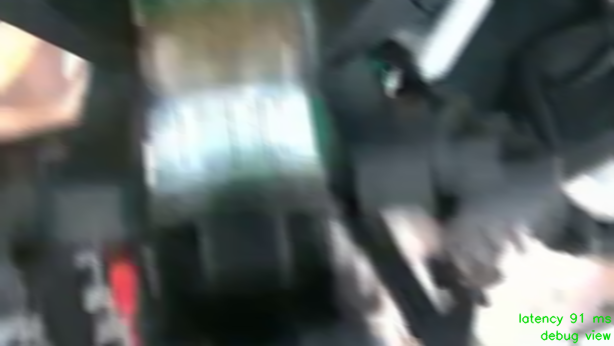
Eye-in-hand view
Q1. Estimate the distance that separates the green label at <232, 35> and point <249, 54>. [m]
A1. 0.005m

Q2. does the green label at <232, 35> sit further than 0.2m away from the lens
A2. no

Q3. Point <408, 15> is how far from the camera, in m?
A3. 0.075m

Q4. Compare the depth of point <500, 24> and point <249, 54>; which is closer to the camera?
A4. point <249, 54>

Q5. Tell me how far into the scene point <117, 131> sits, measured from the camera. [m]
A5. 0.126m

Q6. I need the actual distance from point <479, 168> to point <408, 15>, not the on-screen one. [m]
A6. 0.077m

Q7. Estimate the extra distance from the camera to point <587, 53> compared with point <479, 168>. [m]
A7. 1.021m

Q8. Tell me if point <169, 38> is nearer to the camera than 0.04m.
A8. no

